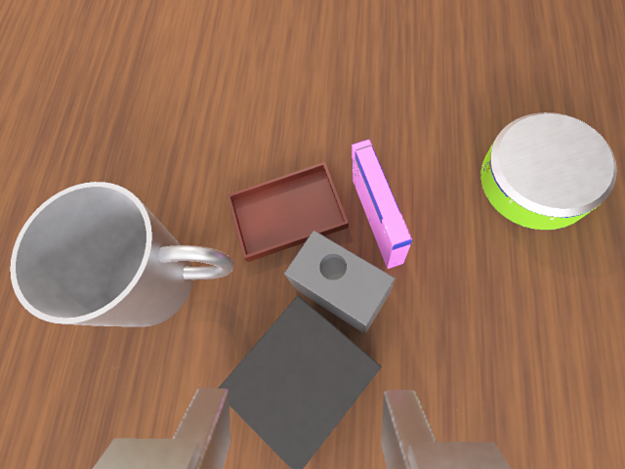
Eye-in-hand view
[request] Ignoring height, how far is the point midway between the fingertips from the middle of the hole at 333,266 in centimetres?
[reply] about 8.0 centimetres
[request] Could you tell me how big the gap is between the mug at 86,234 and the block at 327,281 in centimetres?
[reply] about 3.8 centimetres
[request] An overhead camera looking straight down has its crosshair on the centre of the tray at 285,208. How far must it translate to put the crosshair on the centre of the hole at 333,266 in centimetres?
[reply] about 7.2 centimetres
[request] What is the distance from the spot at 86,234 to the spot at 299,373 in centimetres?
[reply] about 18.7 centimetres
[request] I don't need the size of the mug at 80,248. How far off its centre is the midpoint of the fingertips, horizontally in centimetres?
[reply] about 17.4 centimetres
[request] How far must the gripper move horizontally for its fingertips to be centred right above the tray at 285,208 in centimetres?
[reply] about 14.5 centimetres
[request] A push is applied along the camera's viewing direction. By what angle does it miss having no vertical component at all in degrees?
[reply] about 70 deg
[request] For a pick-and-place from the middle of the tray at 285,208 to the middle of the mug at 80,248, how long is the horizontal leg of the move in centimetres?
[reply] about 12.6 centimetres
